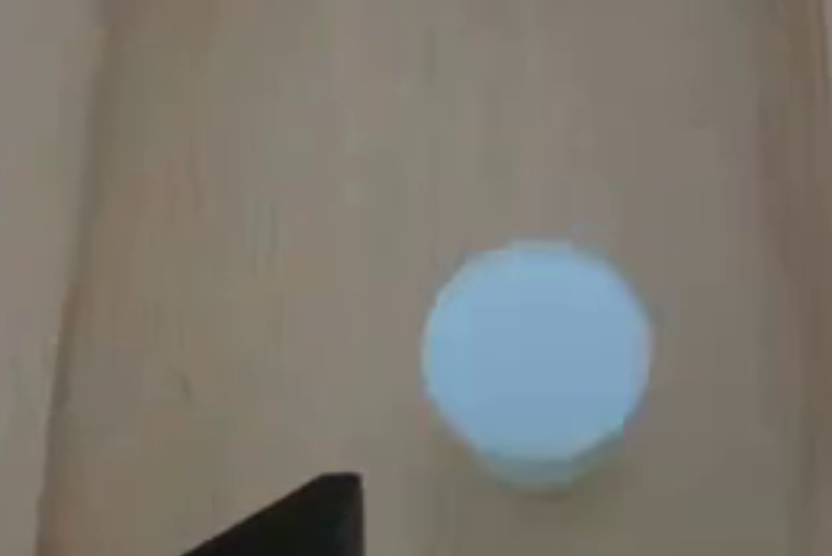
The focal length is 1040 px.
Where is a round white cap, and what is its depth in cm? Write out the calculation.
Pixel: (538, 319)
Opposite edges: (457, 274), (619, 436)
Apparent size = √((619 − 457)² + (436 − 274)²) = 229 px
Real size ≈ 2.6 cm
Depth = focal length × real size ÷ apparent size = 1040 × 2.6 ÷ 229 = 11.8 cm
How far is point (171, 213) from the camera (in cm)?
18.5
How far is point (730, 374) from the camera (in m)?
0.178
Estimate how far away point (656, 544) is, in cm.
17.1
